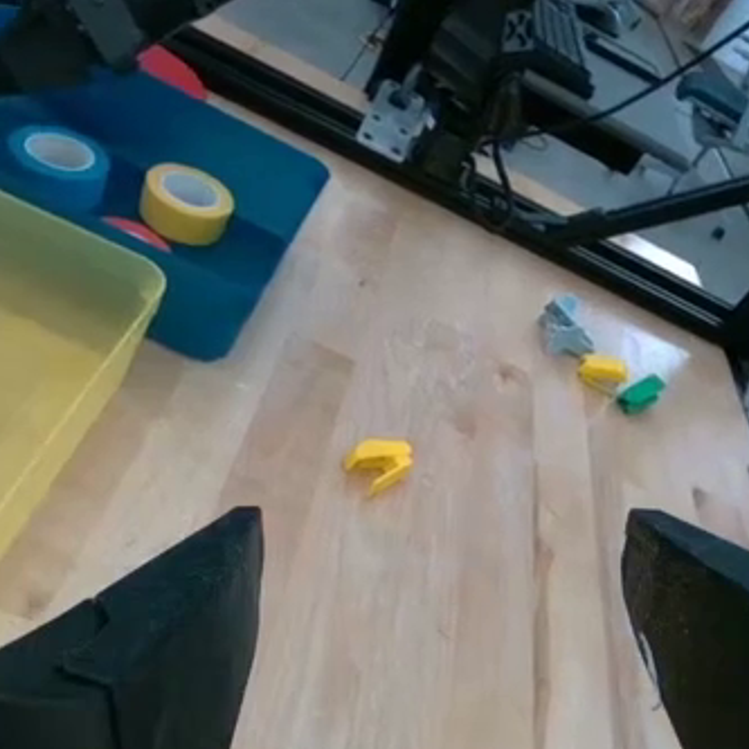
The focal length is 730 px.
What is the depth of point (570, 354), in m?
0.621
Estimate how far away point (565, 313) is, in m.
0.620
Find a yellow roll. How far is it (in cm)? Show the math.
Position in the image: (190, 203)
Edge pixels: (142, 191), (227, 219)
Size in pixels = √((227 - 142)² + (219 - 191)²) = 89 px
Physical size ≈ 5.8 cm
Depth = focal length × physical size / size in pixels = 730 × 5.8 / 89 = 47.6 cm
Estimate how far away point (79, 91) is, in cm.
51.8
